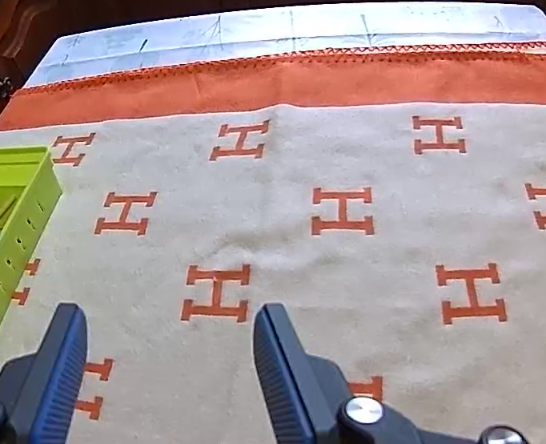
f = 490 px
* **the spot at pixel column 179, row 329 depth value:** 0.319 m.
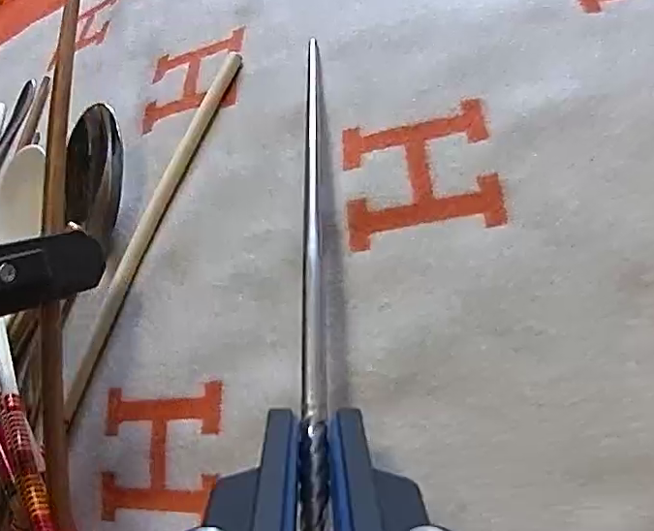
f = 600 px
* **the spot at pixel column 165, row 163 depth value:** 0.218 m.
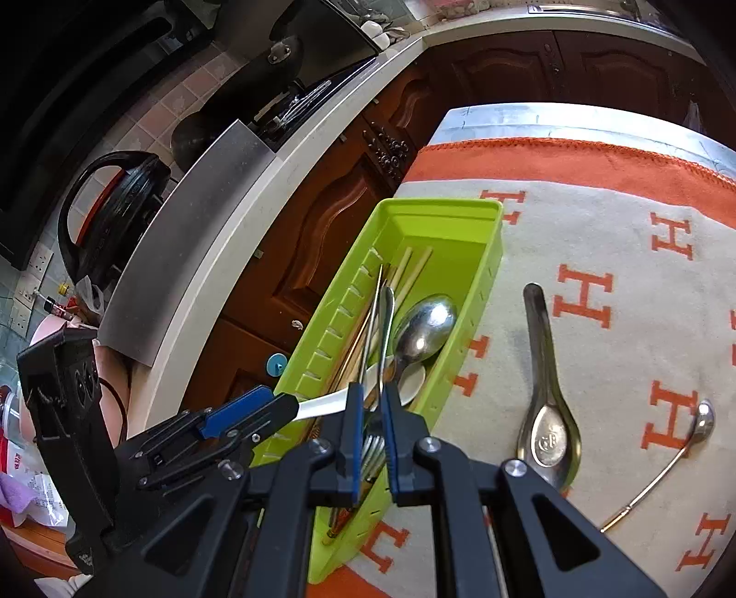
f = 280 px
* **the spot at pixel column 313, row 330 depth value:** 0.221 m.
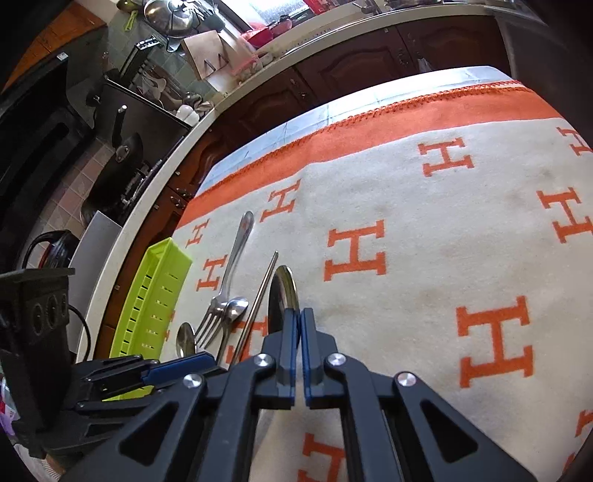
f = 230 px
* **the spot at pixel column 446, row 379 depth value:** 0.084 m.
